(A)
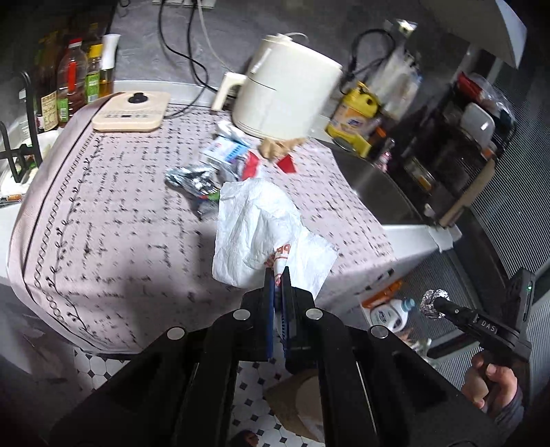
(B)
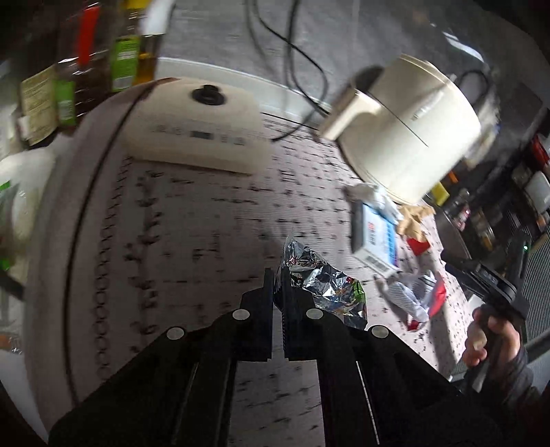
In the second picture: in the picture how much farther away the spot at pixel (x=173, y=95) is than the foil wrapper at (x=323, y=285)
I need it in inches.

by 3.7 inches

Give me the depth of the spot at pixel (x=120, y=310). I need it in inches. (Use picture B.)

4.2 inches, roughly.

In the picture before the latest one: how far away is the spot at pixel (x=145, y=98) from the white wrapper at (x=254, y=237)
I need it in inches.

Somewhere around 20.6 inches.

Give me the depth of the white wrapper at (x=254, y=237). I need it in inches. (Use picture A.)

Estimated at 5.1 inches.

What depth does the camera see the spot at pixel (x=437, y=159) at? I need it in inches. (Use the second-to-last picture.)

About 29.0 inches.

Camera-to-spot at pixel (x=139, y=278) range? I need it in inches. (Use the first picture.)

The spot at pixel (x=139, y=278) sits about 7.4 inches away.

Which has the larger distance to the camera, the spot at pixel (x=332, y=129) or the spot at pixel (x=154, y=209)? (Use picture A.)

The spot at pixel (x=332, y=129) is the farther one.

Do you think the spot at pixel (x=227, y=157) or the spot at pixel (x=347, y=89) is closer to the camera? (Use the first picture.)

Should be the spot at pixel (x=227, y=157).

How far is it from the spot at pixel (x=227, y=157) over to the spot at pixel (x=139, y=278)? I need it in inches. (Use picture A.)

Roughly 9.7 inches.

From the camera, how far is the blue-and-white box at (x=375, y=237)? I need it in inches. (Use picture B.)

The blue-and-white box at (x=375, y=237) sits about 9.2 inches away.

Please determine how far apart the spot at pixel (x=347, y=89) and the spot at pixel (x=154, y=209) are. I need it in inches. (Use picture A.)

I get 28.9 inches.

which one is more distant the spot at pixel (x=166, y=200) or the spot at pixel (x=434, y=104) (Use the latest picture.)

The spot at pixel (x=434, y=104), I'd say.

